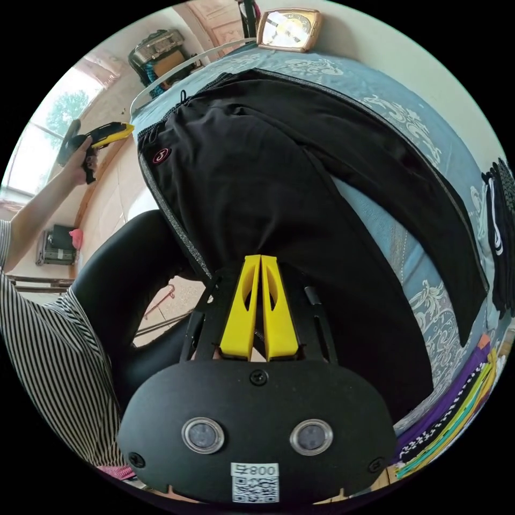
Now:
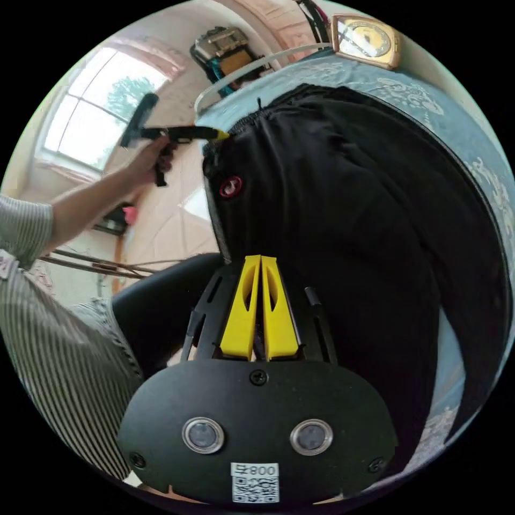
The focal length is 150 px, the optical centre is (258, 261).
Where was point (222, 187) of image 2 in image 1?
[154, 158]
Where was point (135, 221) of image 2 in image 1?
[82, 244]
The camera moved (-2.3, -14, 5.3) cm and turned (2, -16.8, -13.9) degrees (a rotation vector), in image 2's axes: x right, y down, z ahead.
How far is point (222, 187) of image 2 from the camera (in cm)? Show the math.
Same point in image 1: (154, 158)
Lens distortion: too large to triangulate
Estimated depth ≈ 24.8 cm
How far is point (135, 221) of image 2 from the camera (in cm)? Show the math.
Same point in image 1: (82, 244)
Lens distortion: too large to triangulate
Estimated depth ≈ 244.5 cm
